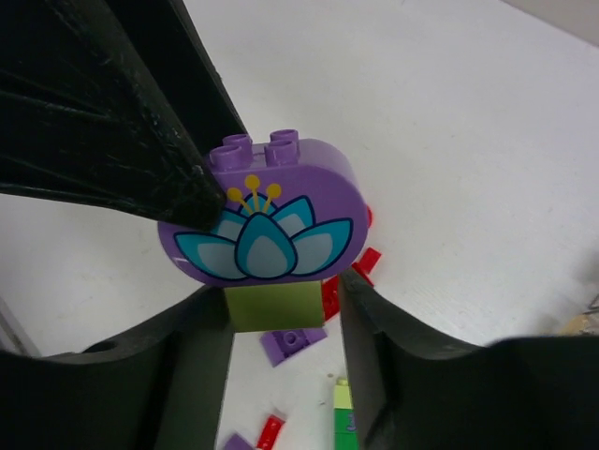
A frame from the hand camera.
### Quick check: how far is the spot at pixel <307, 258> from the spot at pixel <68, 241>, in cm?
44.1 cm

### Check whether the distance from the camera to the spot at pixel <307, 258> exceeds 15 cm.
no

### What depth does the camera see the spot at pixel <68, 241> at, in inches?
17.7 in

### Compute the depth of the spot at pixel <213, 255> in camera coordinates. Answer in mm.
116 mm

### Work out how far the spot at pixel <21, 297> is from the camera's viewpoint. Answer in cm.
43.6 cm

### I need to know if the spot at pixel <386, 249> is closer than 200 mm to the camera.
no

